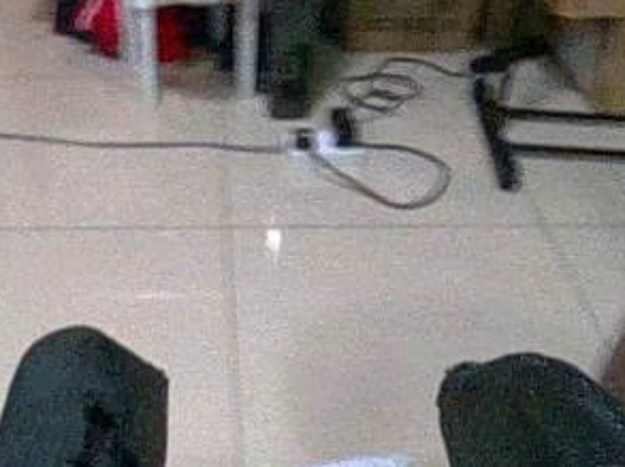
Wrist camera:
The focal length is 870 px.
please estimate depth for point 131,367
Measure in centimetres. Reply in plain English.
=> In camera coordinates, point 131,367 has a depth of 8.6cm.
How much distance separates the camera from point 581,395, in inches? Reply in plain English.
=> Point 581,395 sits 3.3in from the camera.
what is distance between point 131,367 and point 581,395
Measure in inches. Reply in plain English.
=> Straight-line distance, point 131,367 to point 581,395: 1.7in.
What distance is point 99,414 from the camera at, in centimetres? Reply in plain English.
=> The camera sees point 99,414 at a depth of 7.4cm.
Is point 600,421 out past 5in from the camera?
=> no
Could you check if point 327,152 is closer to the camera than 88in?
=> yes
